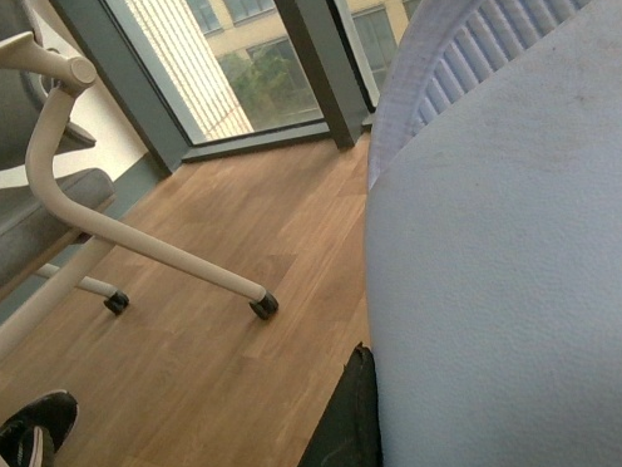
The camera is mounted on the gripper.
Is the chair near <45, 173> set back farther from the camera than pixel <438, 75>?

Yes

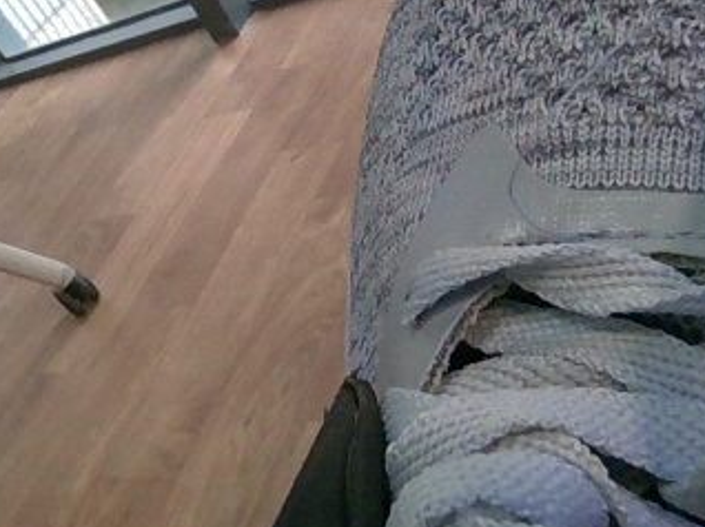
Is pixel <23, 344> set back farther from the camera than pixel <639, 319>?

Yes

